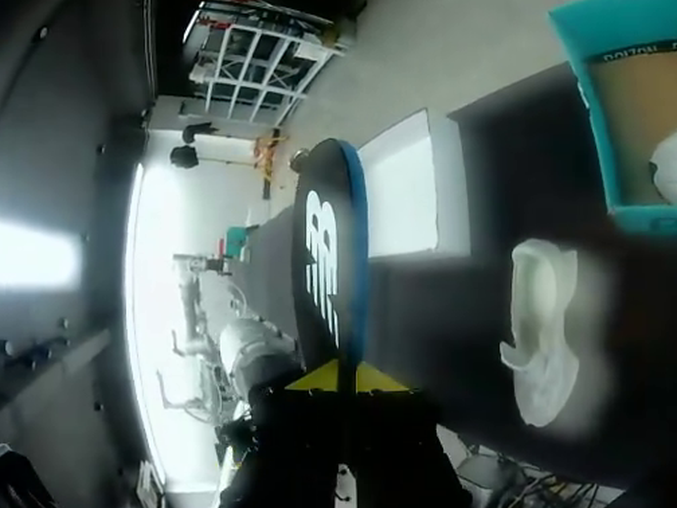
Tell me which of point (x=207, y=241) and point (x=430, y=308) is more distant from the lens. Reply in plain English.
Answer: Farther: point (x=207, y=241)
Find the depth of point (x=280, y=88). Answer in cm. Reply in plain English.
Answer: 365 cm, roughly.
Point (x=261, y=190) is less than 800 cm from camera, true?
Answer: Yes.
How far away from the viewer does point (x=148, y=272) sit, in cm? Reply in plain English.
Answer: It's roughly 380 cm from the lens.
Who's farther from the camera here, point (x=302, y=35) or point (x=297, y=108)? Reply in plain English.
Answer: Point (x=297, y=108) is further away.
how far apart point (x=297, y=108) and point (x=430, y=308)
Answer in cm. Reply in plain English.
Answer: 436 cm or so.
